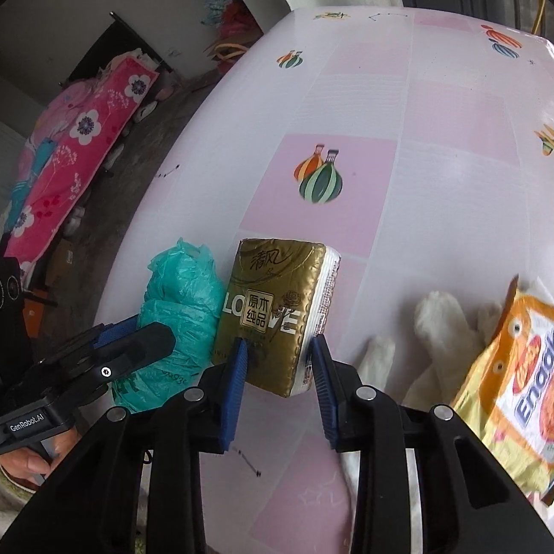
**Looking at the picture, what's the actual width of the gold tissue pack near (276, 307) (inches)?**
2.1 in

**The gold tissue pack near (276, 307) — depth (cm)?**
11.9 cm

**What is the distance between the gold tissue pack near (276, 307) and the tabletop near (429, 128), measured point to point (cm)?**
17.6 cm

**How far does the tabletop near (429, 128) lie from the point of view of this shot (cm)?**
15.0 cm

